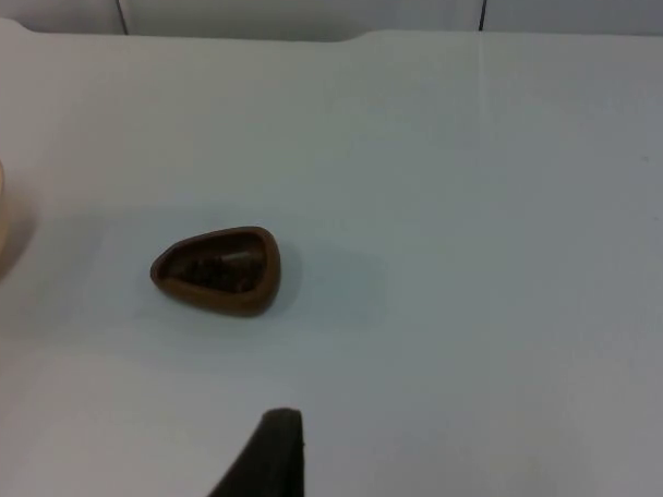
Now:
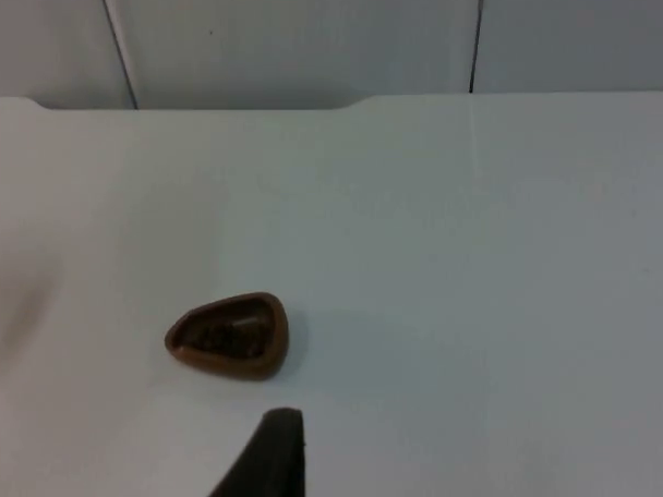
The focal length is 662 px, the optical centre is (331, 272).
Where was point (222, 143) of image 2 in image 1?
[217, 73]
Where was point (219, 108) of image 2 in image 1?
[214, 38]
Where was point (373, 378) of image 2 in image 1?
[368, 318]
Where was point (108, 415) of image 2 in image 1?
[89, 346]
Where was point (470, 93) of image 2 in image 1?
[479, 31]
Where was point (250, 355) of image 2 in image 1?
[240, 290]
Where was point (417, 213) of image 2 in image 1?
[419, 152]
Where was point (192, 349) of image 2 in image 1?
[179, 281]
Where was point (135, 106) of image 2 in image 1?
[126, 31]
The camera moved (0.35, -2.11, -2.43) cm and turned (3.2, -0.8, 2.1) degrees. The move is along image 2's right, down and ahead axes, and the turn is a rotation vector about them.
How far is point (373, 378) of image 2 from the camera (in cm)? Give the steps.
Match in image 1: (368, 318)
Lens distortion: small
With the camera's turn undone = (368, 318) rotated by (-3.2, 0.8, -2.1) degrees = (380, 354)
Parallax in y = 354 - 378 = -24 px
Pixels from centre = 354 - 272 = 82 px
Depth = (focal length · move down - pixels from centre · move ahead) / parallax = (662 · (-2.11) - 82 · (-2.43)) / (-24) = (-1396.82 - (-199.26)) / (-24) = -1197.56 / (-24) = 49.9 cm
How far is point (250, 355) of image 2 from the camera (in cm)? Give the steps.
Match in image 1: (240, 290)
Lens distortion: small
With the camera's turn undone = (240, 290) rotated by (-3.2, 0.8, -2.1) degrees = (251, 330)
Parallax in y = 330 - 355 = -25 px
Pixels from centre = 330 - 272 = 58 px
Depth = (focal length · move down - pixels from centre · move ahead) / parallax = (662 · (-2.11) - 58 · (-2.43)) / (-25) = (-1396.82 - (-140.94)) / (-25) = -1255.88 / (-25) = 50.2 cm
